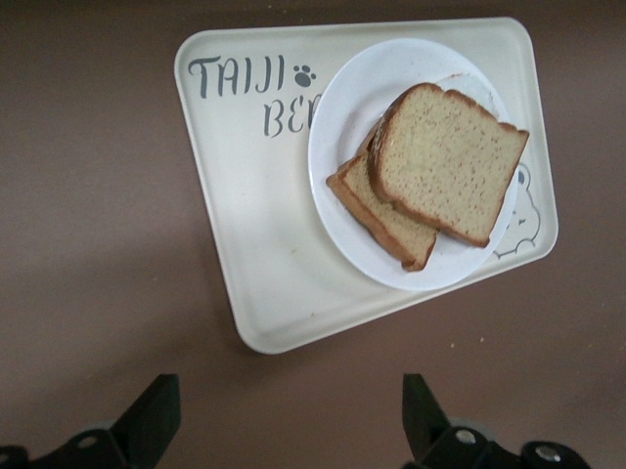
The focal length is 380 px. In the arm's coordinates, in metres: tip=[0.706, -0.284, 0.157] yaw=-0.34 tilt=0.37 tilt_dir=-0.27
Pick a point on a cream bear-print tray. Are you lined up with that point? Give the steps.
Cream bear-print tray: pixel (263, 245)
Spot straight below the gripper: (234, 304)
Offset right in the picture ≈ 0.027 m
Offset up in the picture ≈ 0.047 m
Picture right, in the arm's axes = (cos(yaw), sin(yaw)) = (cos(-0.34), sin(-0.34)) = (0.943, -0.333)
Picture up, in the arm's axes = (-sin(yaw), cos(yaw)) = (0.333, 0.943)
Move = offset right × picture right + offset up × picture up = 0.027 × (0.943, -0.333) + 0.047 × (0.333, 0.943) = (0.041, 0.035) m
Target = tip + move = (0.706, -0.284) + (0.041, 0.035) = (0.747, -0.249) m
Length of the move = √(0.041² + 0.035²) = 0.054 m
Lined up (within 0.02 m)? 0.054 ≥ 0.02, so no
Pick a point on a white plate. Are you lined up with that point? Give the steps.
White plate: pixel (342, 127)
Spot straight below the gripper: (234, 304)
Offset right in the picture ≈ 0.096 m
Offset up in the picture ≈ 0.148 m
Picture right, in the arm's axes = (cos(yaw), sin(yaw)) = (cos(-0.34), sin(-0.34)) = (0.943, -0.333)
Picture up, in the arm's axes = (-sin(yaw), cos(yaw)) = (0.333, 0.943)
Move = offset right × picture right + offset up × picture up = 0.096 × (0.943, -0.333) + 0.148 × (0.333, 0.943) = (0.140, 0.108) m
Target = tip + move = (0.706, -0.284) + (0.140, 0.108) = (0.846, -0.176) m
Length of the move = √(0.140² + 0.108²) = 0.177 m
Lined up (within 0.02 m)? 0.177 ≥ 0.02, so no
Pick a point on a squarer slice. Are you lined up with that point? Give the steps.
Squarer slice: pixel (381, 209)
Spot straight below the gripper: (234, 304)
Offset right in the picture ≈ 0.122 m
Offset up in the picture ≈ 0.076 m
Picture right, in the arm's axes = (cos(yaw), sin(yaw)) = (cos(-0.34), sin(-0.34)) = (0.943, -0.333)
Picture up, in the arm's axes = (-sin(yaw), cos(yaw)) = (0.333, 0.943)
Move = offset right × picture right + offset up × picture up = 0.122 × (0.943, -0.333) + 0.076 × (0.333, 0.943) = (0.140, 0.031) m
Target = tip + move = (0.706, -0.284) + (0.140, 0.031) = (0.846, -0.253) m
Length of the move = √(0.140² + 0.031²) = 0.143 m
Lined up (within 0.02 m)? 0.143 ≥ 0.02, so no
